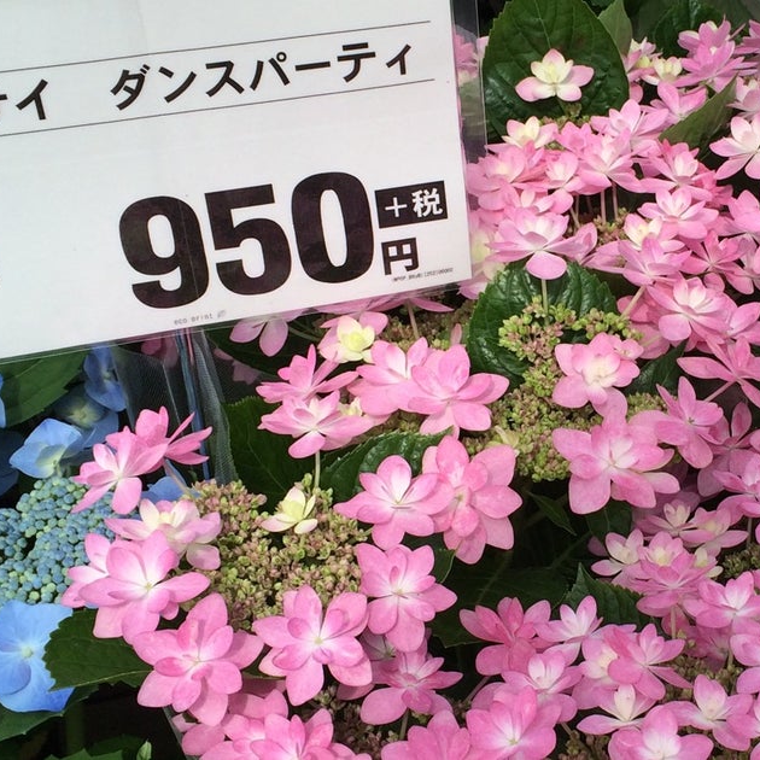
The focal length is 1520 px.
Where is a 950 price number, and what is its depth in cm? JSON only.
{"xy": [241, 233], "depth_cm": 51.0}
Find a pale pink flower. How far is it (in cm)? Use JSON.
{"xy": [138, 588], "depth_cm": 44.7}
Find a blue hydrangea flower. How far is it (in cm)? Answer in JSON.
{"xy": [15, 658], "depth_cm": 49.7}
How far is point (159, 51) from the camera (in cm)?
47.4
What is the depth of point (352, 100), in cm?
50.0
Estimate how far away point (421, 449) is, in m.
0.484
